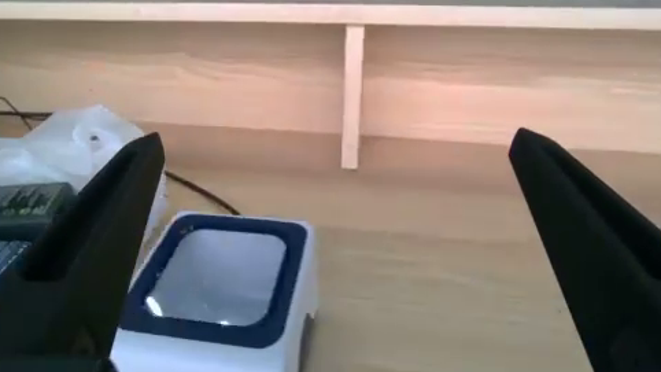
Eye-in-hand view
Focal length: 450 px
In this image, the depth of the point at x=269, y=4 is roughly 455 millimetres.
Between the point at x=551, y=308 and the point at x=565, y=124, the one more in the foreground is the point at x=551, y=308.
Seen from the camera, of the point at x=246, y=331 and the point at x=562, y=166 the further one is the point at x=246, y=331.
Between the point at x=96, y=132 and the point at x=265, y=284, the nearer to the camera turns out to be the point at x=265, y=284.
